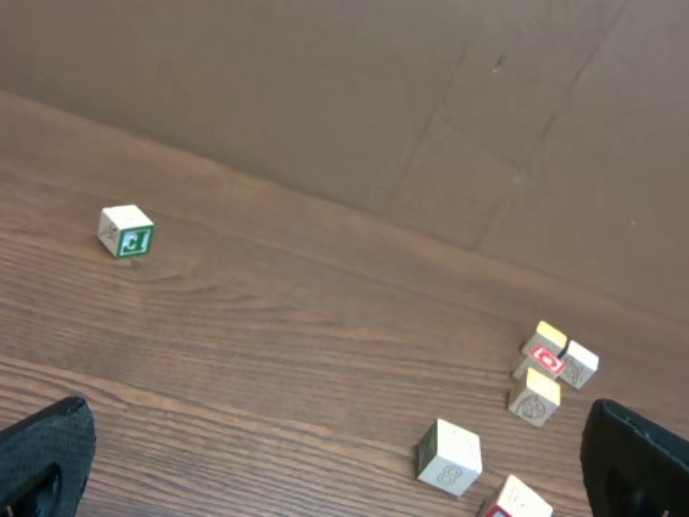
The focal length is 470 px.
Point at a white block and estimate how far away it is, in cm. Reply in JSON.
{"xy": [536, 392], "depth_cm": 38.0}
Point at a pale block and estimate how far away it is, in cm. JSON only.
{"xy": [580, 359], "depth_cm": 45.4}
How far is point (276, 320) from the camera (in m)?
0.381
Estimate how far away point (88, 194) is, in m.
0.429
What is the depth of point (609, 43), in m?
0.540
